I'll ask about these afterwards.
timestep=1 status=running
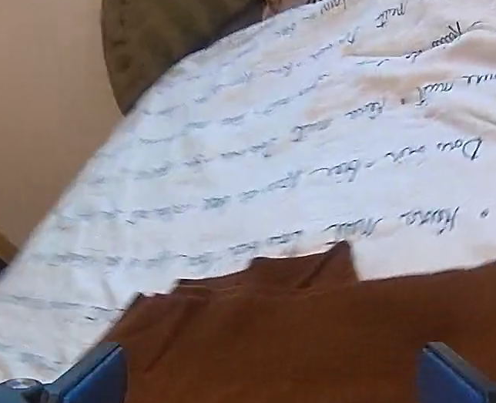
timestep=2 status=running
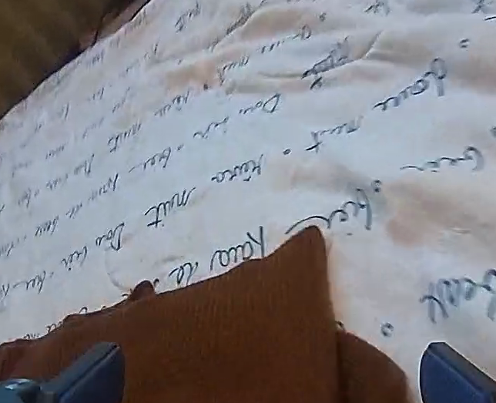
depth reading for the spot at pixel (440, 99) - 25.2 centimetres
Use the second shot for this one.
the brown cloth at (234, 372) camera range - 22.0 centimetres
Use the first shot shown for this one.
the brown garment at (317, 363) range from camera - 29.5 centimetres
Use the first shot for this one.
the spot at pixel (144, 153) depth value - 72.8 centimetres
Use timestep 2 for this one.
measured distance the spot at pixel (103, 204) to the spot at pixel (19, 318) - 11.5 centimetres
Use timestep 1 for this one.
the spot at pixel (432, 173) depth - 35.3 centimetres
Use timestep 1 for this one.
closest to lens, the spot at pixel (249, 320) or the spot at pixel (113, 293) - the spot at pixel (249, 320)
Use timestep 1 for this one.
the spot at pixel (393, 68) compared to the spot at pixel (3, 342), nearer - the spot at pixel (393, 68)
